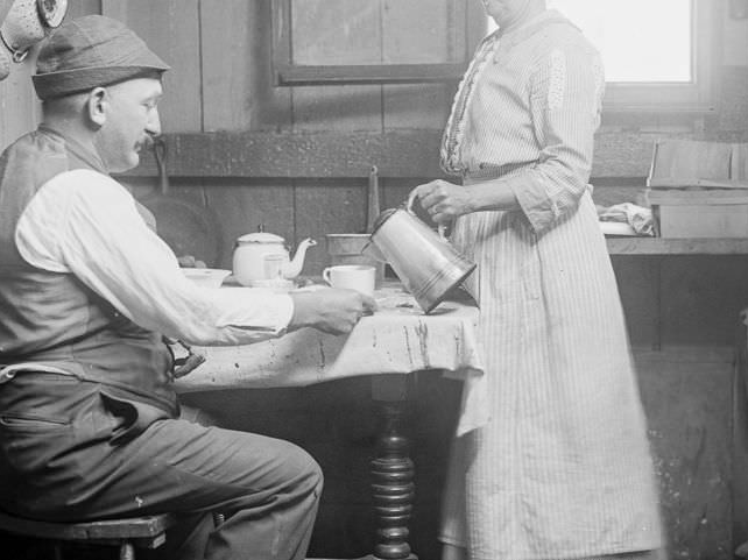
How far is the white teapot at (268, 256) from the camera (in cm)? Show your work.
Edge pixels: (235, 246), (313, 246)
Physical size ≈ 21.7 cm
Size in the image = 313 − 235 = 78 px
Focal length ≈ 1410 px
Depth = focal length × physical size / size in the image = 1410 × 21.7 / 78 = 392.3 cm
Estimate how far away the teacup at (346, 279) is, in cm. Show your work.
Edge pixels: (322, 275), (376, 281)
Physical size ≈ 14.1 cm
Size in the image = √((376 − 322)² + (281 − 275)²) = 54 px
Depth = focal length × physical size / size in the image = 1410 × 14.1 / 54 = 368.2 cm
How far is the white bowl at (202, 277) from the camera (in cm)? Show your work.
Edge pixels: (180, 271), (229, 275)
Physical size ≈ 13.3 cm
Size in the image = √((229 − 180)² + (275 − 271)²) = 49 px
Depth = focal length × physical size / size in the image = 1410 × 13.3 / 49 = 382.7 cm
